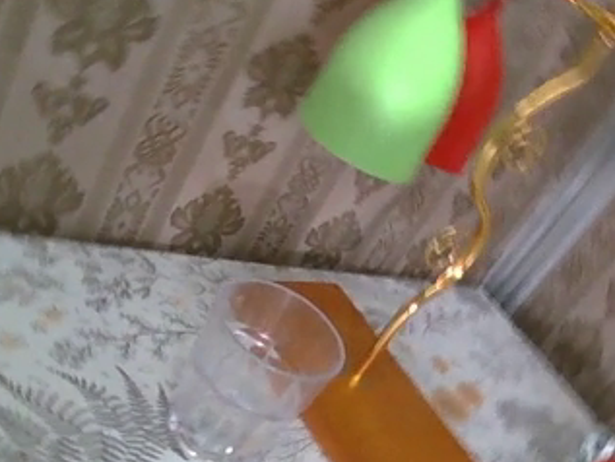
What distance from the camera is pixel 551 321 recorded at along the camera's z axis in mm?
873

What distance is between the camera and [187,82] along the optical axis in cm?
54.4

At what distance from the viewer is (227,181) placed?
0.618 m

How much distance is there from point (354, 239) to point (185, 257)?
19.1cm

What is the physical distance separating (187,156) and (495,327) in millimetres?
411

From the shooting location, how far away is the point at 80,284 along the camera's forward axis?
1.726 ft

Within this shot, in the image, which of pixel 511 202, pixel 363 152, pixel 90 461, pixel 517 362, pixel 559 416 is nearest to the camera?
pixel 90 461

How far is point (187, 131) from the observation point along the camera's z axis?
570 mm

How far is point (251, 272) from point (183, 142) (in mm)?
131

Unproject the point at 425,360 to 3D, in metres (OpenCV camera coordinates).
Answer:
(0.108, 0.118, 0.678)

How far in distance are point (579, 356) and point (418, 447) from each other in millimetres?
384

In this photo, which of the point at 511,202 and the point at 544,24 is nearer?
the point at 544,24

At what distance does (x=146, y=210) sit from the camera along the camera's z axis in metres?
0.598

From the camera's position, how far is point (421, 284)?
2.642 ft

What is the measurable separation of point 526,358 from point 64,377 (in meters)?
0.515

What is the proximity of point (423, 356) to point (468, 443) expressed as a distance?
105mm

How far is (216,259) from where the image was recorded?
26.21 inches

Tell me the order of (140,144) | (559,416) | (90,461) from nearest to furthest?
(90,461) → (140,144) → (559,416)

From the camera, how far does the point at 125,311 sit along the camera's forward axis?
0.524 metres

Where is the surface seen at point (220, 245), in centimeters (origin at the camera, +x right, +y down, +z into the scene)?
(-7.3, 1.4, 65.8)

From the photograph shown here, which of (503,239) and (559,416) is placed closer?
(559,416)

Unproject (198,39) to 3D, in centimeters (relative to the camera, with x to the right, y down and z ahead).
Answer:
(-7.1, -12.6, 52.8)

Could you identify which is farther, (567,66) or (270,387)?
(567,66)
